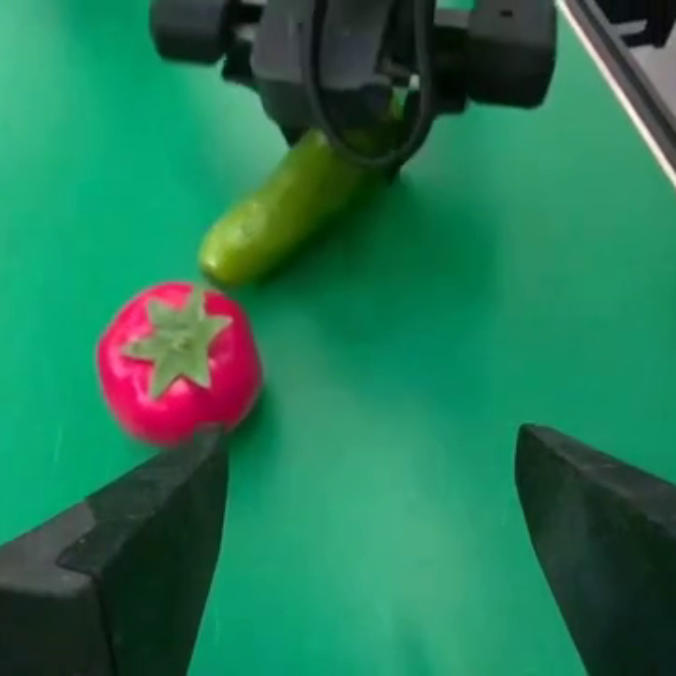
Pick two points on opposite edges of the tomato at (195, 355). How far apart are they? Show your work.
True size: about 6.3 cm
Opposite edges: (100, 382), (254, 340)
Size in the image = sqrt((254 - 100)^2 + (382 - 340)^2) = 160 px
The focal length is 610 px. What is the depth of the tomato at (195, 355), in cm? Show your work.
Depth = focal length * true size / size in the image = 610 * 6.3 / 160 = 24.0 cm
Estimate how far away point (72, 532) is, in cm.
6.7
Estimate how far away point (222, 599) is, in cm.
24.7
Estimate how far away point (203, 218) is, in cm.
35.0
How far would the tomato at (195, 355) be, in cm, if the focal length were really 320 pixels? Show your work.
Depth = focal length * true size / size in the image = 320 * 6.3 / 160 = 12.6 cm
